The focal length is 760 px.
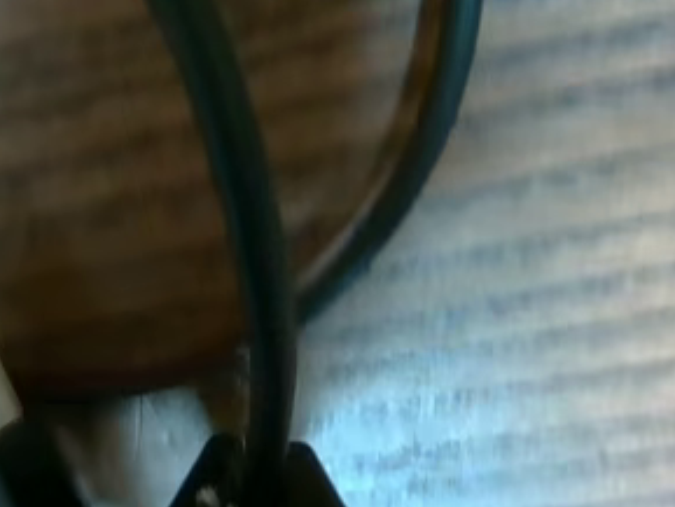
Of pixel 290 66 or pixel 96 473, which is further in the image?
pixel 96 473

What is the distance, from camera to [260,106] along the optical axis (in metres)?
0.085

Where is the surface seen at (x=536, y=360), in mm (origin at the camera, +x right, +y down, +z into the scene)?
(25, 14, 102)

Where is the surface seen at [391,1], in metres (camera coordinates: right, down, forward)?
(0.006, -0.027, 0.081)

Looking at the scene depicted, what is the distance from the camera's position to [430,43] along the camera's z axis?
0.274 ft

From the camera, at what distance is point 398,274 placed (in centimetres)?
9.5

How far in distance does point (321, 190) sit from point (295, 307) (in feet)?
0.049

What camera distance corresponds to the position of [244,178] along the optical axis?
85mm

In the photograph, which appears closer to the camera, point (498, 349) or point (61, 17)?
point (61, 17)

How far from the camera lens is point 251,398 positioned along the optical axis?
0.096 m

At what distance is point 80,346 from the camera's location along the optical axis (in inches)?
3.77

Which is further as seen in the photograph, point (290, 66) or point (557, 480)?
point (557, 480)

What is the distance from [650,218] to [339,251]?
3.8cm

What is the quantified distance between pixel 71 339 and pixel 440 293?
0.047 metres

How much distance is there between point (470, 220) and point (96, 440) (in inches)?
2.26

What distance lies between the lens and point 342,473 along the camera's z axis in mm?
107

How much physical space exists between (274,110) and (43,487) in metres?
0.058

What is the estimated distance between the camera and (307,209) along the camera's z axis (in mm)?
90

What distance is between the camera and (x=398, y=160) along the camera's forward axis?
8.9 centimetres

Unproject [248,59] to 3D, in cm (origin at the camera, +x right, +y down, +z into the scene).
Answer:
(-1.0, -2.2, 8.3)
